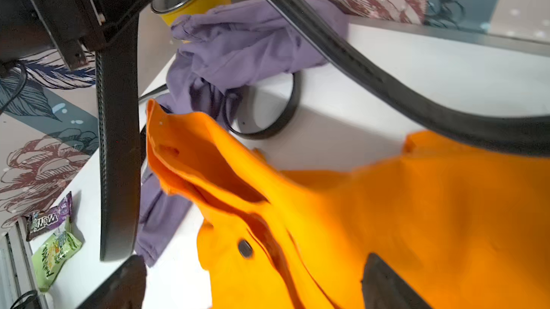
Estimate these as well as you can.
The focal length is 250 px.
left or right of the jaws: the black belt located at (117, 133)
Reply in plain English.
Left, as far as I can tell.
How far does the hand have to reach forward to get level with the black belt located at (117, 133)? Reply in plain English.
Still 13.1 cm.
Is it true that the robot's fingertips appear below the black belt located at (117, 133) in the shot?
Yes.
